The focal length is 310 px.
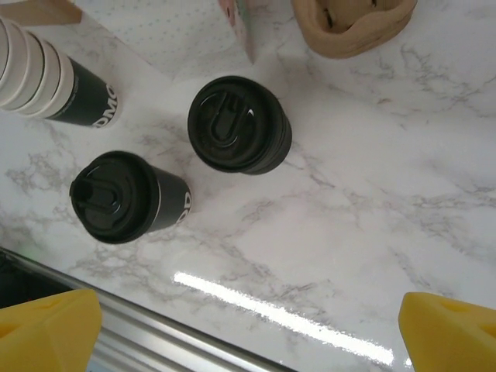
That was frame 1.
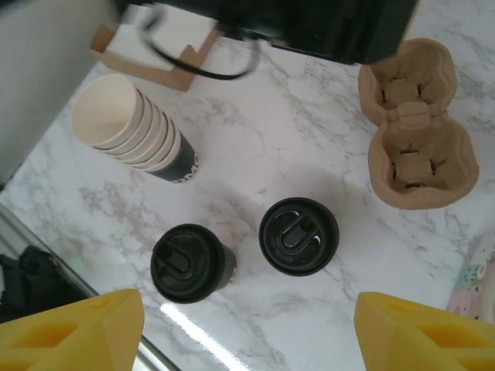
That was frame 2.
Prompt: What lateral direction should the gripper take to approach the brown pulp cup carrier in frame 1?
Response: Right

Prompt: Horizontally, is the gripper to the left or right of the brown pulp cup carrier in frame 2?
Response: Left

